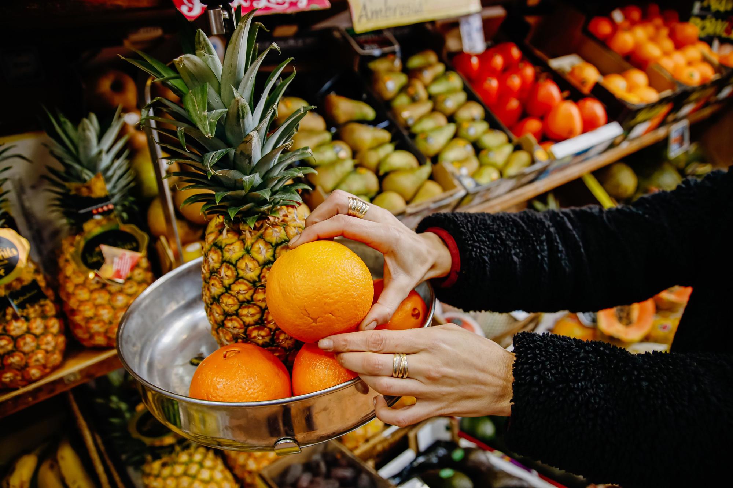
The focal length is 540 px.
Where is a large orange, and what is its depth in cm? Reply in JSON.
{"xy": [319, 290], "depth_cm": 44.7}
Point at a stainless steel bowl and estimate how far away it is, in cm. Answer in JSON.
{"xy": [223, 422], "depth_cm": 43.4}
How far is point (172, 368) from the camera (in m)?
0.568
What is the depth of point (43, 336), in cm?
68.4
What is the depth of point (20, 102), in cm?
81.3
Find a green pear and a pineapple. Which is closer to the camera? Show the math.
Green pear: at (363, 136), depth ≈ 104.5 cm
Pineapple: at (234, 177), depth ≈ 50.2 cm
Comparison: 50.2 < 104.5
Answer: pineapple
